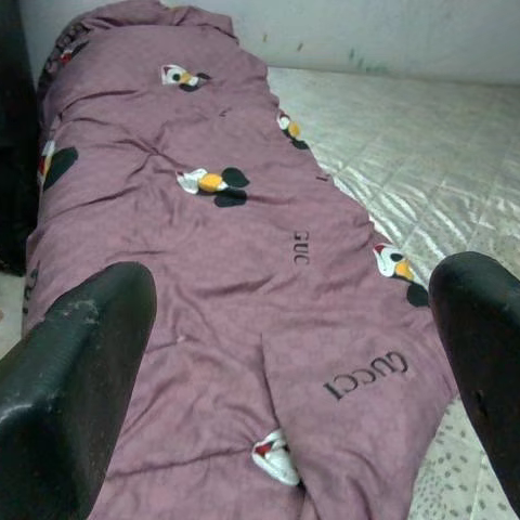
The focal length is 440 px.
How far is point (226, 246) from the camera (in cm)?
61.6
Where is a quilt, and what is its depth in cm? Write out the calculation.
Pixel: (242, 249)
Endpoints: (26, 260), (406, 260)
Size in the image = 406 - 26 = 380 px
True size ~ 54.3 cm
Distance from the camera = focal length * true size / size in the image = 440 * 54.3 / 380 = 62.9 cm
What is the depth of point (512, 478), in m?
0.07
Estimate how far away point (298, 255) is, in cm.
61.9
